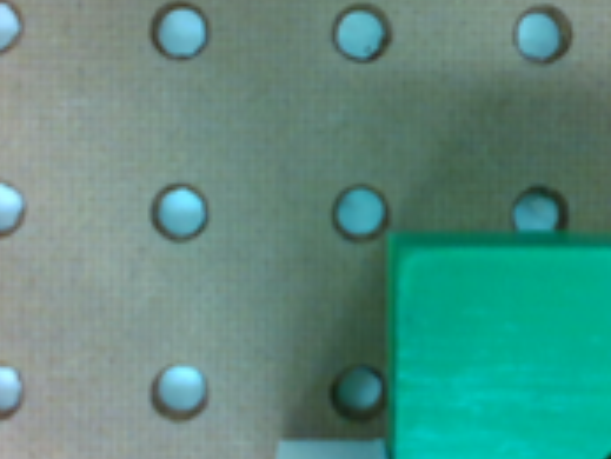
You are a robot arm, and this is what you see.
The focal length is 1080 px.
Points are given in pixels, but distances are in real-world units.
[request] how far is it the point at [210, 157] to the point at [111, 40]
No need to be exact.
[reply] 0.02 metres.
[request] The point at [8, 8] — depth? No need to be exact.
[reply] 0.15 metres.
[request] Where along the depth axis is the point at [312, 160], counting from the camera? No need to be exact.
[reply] 0.15 metres.
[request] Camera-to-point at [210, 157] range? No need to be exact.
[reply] 0.15 metres.
